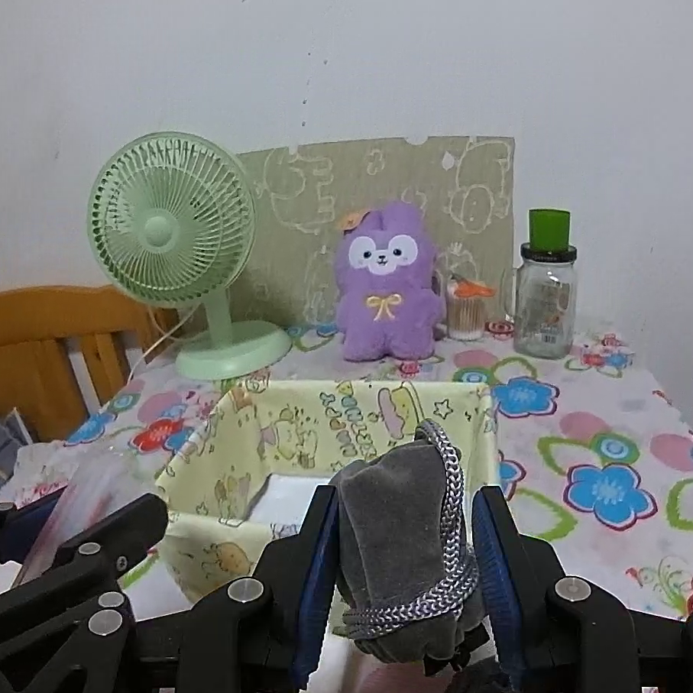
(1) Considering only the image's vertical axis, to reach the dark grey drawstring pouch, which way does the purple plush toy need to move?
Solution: Down
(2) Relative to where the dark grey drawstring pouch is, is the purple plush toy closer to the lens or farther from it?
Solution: Farther
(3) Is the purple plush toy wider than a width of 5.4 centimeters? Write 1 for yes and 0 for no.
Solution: 1
